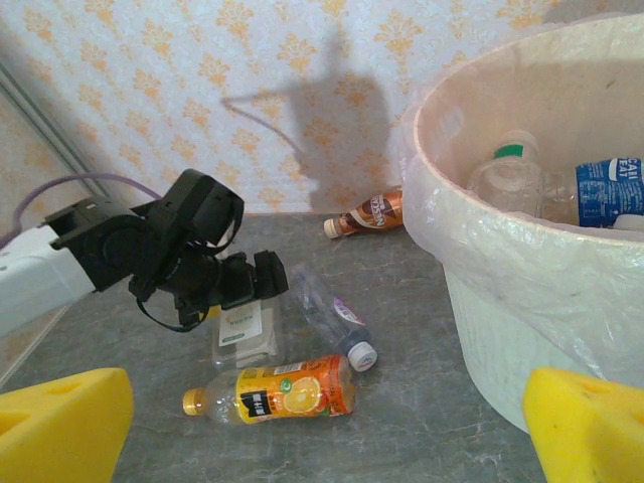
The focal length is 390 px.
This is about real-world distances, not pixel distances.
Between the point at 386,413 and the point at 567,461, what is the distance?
0.39m

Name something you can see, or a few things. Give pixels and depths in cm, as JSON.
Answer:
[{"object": "brown bottle", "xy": [370, 213], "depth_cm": 62.1}, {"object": "bin", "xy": [473, 231], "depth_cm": 21.4}, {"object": "orange-labelled bottle", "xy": [286, 390], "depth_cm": 42.9}]

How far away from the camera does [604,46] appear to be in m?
0.33

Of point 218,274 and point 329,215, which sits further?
point 329,215

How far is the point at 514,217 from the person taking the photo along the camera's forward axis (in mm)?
195

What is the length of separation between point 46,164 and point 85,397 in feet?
2.98

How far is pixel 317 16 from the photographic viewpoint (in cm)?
50.0

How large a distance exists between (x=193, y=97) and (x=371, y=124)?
301mm

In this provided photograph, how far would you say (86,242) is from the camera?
31.9 cm

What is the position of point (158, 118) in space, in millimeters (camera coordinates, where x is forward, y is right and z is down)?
(704, -302, -216)

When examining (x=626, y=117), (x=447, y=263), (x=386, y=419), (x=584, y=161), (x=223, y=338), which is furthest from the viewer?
(x=223, y=338)

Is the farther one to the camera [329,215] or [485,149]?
[329,215]

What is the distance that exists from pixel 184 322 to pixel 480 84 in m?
0.43

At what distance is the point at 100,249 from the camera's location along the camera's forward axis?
32.8 centimetres

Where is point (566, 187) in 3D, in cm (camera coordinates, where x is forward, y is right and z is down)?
(35.6, 21.9, -4.6)

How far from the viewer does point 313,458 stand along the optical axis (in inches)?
16.85

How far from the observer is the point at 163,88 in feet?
2.14

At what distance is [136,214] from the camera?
39.0 centimetres
